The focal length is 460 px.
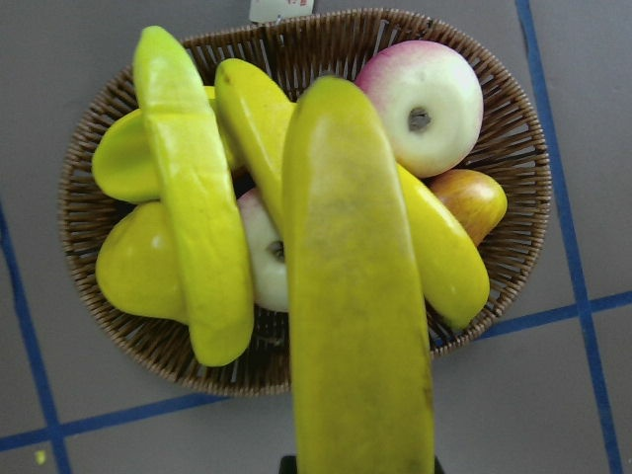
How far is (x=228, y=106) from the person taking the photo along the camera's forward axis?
9.20 inches

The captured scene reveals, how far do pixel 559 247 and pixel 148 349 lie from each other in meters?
0.298

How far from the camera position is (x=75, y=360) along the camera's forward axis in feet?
1.073

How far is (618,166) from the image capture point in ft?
1.112

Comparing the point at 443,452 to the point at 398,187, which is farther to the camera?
the point at 443,452

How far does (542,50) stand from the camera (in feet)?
1.095

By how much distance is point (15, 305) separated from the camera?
0.324 meters

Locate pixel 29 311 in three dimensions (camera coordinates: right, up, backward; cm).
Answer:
(-20.5, -5.4, -32.5)

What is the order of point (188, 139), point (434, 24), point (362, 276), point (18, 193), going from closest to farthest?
1. point (362, 276)
2. point (188, 139)
3. point (434, 24)
4. point (18, 193)

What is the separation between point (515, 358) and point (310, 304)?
281 mm

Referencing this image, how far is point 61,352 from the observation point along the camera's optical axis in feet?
1.071

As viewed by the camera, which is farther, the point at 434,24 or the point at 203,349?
the point at 434,24

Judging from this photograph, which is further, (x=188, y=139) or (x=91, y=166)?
(x=91, y=166)

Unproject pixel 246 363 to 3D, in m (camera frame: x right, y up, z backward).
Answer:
(-0.046, -0.083, -0.294)

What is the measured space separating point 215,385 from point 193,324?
0.076m

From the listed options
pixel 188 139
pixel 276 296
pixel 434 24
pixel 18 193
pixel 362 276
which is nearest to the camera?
pixel 362 276

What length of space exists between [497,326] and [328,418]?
26.4 centimetres

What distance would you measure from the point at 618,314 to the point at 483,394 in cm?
11.9

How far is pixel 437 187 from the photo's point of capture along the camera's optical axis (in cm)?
28.0

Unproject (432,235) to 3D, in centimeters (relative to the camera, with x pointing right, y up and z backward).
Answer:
(5.9, 0.0, -23.3)

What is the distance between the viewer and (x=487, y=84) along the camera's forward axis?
0.299 m

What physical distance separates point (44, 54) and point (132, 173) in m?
0.138

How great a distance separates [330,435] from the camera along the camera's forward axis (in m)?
0.109
